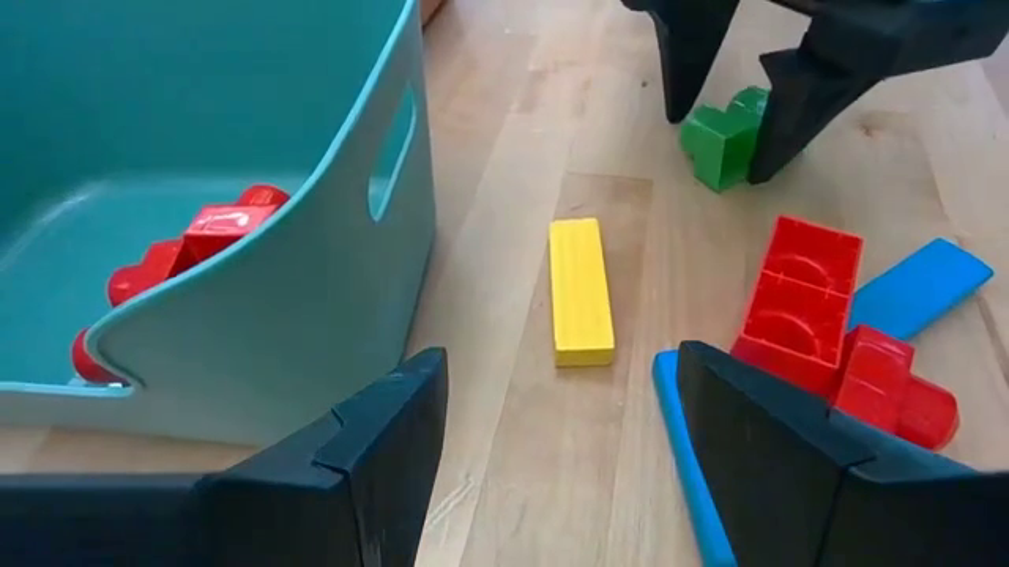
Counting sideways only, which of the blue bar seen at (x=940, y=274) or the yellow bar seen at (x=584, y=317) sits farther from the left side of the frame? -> the blue bar
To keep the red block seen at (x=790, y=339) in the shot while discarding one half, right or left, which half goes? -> left
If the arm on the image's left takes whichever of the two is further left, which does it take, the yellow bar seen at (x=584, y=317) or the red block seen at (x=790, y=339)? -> the yellow bar
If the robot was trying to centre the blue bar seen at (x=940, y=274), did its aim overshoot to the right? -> no
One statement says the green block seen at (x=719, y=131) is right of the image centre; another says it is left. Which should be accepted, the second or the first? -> the first
